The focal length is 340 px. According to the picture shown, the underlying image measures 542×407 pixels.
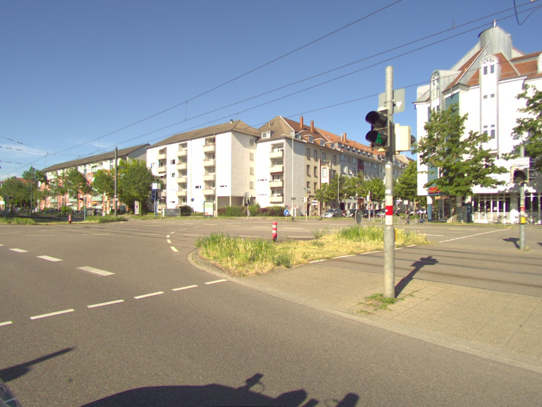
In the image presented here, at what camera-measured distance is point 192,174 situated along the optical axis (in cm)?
6584

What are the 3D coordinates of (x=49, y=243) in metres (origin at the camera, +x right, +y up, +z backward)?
(-9.47, -1.65, -13.89)

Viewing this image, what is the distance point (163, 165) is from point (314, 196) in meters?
33.8

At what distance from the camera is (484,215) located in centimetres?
3652

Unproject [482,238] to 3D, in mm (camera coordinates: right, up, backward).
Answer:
(9927, -1595, -16536)

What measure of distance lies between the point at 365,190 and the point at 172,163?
1625 inches

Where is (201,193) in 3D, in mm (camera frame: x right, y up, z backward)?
(-13356, 1819, -64136)

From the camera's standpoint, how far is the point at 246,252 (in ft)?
27.1

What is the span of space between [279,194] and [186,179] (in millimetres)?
19065

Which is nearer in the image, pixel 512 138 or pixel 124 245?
pixel 124 245

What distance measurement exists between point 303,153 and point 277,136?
6.47 m

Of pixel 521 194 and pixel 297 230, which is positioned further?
pixel 521 194

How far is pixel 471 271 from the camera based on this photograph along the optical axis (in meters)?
7.45

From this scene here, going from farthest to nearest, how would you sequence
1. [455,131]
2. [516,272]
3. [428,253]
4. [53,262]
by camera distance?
[455,131] → [428,253] → [53,262] → [516,272]

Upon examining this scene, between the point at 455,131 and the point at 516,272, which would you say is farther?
the point at 455,131

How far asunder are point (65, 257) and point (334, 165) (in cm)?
7034

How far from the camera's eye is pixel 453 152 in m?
28.7

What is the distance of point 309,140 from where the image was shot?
6882 cm

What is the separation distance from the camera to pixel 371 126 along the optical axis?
16.5 feet

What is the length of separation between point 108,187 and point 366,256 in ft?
207

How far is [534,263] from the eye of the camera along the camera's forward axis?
871cm

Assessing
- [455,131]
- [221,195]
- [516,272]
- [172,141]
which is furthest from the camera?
[172,141]

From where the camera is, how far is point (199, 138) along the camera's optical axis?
64.2 meters
